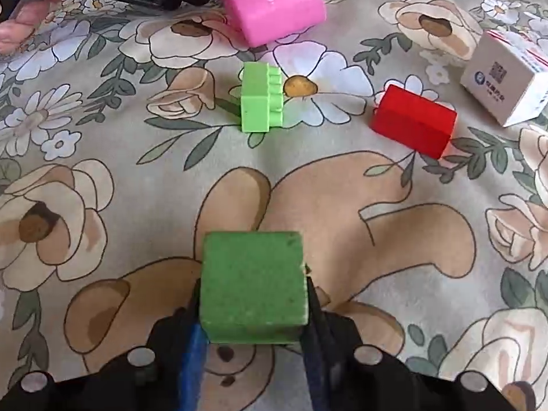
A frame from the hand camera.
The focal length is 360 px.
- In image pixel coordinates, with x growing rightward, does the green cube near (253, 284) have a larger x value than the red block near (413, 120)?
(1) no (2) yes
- 1
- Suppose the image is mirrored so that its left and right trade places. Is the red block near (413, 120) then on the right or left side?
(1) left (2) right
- 1
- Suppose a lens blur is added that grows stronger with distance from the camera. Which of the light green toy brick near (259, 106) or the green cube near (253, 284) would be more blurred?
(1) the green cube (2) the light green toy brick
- 2
